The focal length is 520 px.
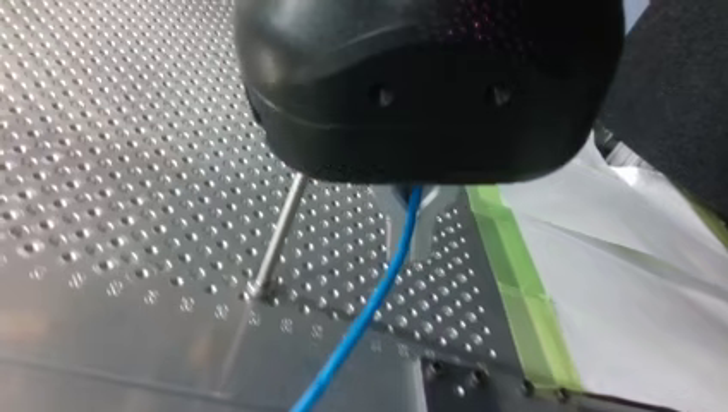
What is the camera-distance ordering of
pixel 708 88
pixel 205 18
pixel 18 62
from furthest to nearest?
pixel 708 88, pixel 205 18, pixel 18 62

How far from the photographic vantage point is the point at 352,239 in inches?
16.09

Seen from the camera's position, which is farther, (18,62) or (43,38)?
(43,38)

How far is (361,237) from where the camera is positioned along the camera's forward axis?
415 millimetres

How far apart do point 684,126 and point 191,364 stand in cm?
77.3

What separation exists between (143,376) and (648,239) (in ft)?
1.927

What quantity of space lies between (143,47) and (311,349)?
35.5cm

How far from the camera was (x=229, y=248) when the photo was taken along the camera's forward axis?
35.3 cm

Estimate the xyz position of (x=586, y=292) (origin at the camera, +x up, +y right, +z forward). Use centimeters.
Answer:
(-6.5, 20.0, 48.5)

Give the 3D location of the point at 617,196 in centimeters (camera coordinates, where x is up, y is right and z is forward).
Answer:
(3.6, 34.2, 72.5)

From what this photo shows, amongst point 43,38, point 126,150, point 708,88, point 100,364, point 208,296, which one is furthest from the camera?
point 708,88

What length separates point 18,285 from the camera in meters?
0.276

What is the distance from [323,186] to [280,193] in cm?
4.3

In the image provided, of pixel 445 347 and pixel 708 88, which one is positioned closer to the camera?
pixel 445 347

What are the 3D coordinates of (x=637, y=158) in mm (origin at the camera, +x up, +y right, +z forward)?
(101, 427, 834)

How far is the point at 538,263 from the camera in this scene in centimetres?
48.7

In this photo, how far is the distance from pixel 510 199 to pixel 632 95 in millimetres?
420

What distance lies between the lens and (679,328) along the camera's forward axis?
0.508m

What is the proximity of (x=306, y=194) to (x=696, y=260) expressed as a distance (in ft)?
1.667

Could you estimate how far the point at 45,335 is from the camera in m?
0.263

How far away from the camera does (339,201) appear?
0.438 meters

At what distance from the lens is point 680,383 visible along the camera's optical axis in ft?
1.449
